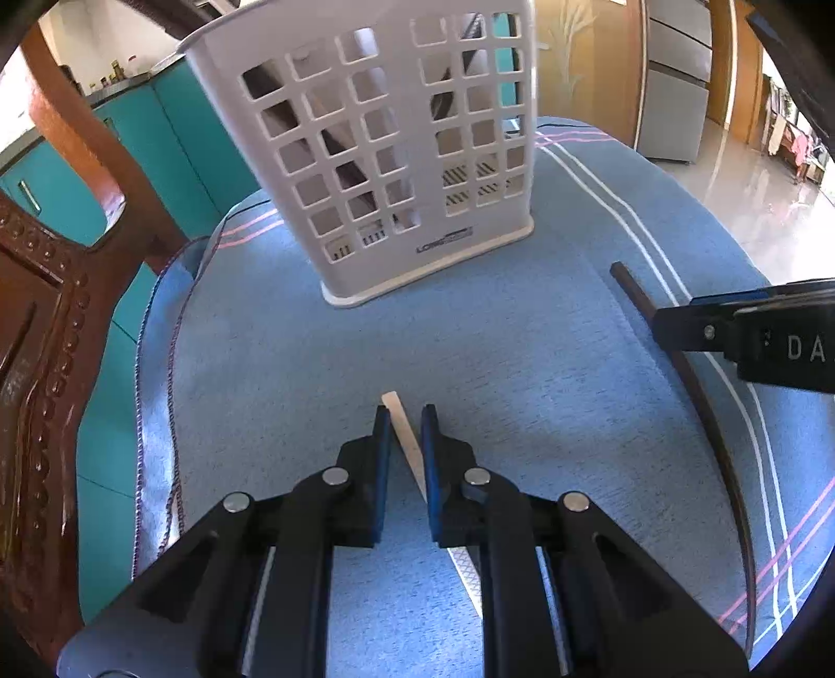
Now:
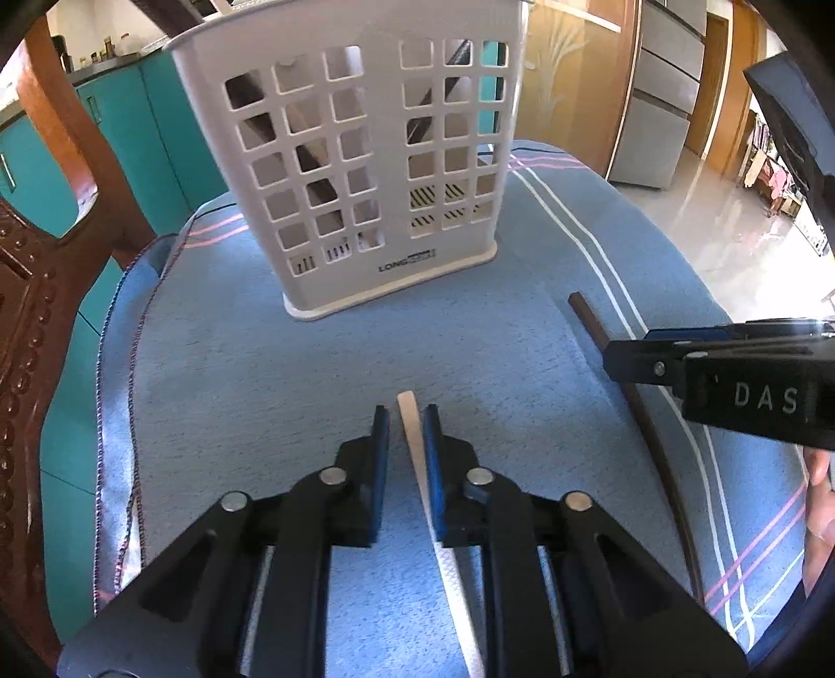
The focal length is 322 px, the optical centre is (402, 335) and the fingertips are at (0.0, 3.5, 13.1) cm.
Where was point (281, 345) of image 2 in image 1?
[322, 332]
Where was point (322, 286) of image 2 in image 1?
[360, 270]
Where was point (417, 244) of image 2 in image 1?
[453, 223]
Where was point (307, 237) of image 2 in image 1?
[340, 221]
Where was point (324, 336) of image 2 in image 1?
[366, 321]
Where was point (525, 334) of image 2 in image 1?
[571, 306]
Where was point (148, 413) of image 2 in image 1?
[189, 409]
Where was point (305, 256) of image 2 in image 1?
[341, 245]
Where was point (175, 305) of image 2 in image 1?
[212, 302]
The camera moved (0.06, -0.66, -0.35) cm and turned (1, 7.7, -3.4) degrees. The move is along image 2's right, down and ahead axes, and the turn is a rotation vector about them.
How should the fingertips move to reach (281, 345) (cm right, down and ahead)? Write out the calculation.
Match in image 1: (322, 332)
Lens distortion: small
Corrected for the turn = (322, 332) rotated by (-1, -7.7, 3.4) degrees = (274, 331)
Parallax in y = 331 - 345 = -14 px
Pixels from centre = 331 - 335 = -4 px
Depth = (focal length * move down - pixels from centre * move ahead) / parallax = (322 * (-0.66) - (-4) * (-0.35)) / (-14) = (-212.52 - 1.4) / (-14) = -213.92 / (-14) = 15.3 cm
Right of the camera ~ -6.1 cm
Down from the camera ~ 0.5 cm
From the fingertips = (right, down, depth) - fingertips = (-6.1, 0.5, 15.3) - (0.0, 3.5, 13.1) = (-6.1, -3.0, 2.2) cm
Would closing now pinch that exact spot? no
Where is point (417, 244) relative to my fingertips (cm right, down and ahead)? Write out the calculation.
Match in image 1: (453, 223)
Lens distortion: too large to triangulate
Depth ~ 16.1 cm
Right of the camera ~ 0.8 cm
Down from the camera ~ -4.7 cm
From the fingertips = (right, down, depth) - fingertips = (0.8, -4.7, 16.1) - (0.0, 3.5, 13.1) = (0.8, -8.2, 3.0) cm
Would closing now pinch that exact spot? no
